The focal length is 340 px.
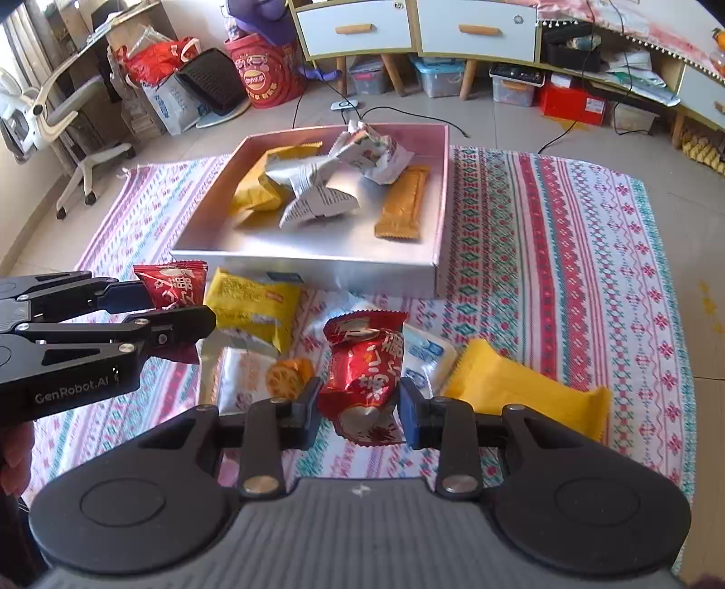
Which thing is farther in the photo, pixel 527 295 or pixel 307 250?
pixel 307 250

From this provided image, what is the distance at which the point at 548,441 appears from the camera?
0.072m

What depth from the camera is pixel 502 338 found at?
241 millimetres

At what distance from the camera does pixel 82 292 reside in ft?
0.489

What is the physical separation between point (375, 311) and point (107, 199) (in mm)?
1634

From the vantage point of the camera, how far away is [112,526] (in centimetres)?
3.5

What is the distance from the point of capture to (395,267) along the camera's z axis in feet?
0.789

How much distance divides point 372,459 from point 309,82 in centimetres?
145.9

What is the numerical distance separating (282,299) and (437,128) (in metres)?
0.245

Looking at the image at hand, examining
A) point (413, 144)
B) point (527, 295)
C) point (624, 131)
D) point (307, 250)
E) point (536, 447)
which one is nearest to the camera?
point (536, 447)

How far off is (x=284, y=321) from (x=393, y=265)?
9.5cm

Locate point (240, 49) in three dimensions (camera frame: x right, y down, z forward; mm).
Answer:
(-458, -998, 956)

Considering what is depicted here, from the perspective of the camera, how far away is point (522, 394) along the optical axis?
0.178 meters

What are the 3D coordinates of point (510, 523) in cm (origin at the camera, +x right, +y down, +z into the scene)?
(2.5, 3.5, 4.3)

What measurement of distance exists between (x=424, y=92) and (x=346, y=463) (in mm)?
1250

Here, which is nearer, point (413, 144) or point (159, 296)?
point (159, 296)

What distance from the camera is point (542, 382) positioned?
0.179 m

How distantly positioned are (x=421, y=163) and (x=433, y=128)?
0.044m

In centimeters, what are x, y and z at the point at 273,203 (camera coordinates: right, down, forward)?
(-8.9, -10.7, 32.6)

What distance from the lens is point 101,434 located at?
0.258 metres

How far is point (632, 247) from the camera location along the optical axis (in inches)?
10.14

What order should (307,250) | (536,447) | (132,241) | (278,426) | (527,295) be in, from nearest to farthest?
(536,447)
(278,426)
(527,295)
(307,250)
(132,241)

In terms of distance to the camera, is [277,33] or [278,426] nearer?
[278,426]
